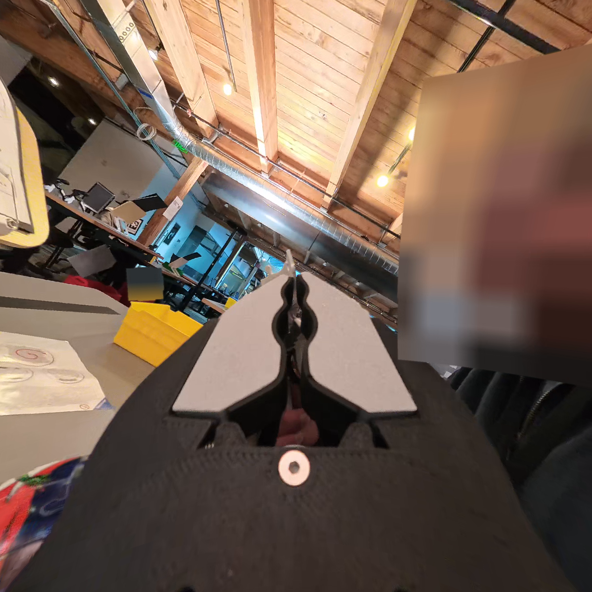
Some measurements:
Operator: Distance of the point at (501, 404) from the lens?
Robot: approx. 10.0 in
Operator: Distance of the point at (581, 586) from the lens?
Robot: approx. 5.9 in
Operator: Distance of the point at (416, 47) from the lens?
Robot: approx. 82.5 in
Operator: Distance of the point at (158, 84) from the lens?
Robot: approx. 131.8 in
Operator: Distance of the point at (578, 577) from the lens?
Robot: approx. 6.0 in
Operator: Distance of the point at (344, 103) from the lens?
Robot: approx. 111.2 in
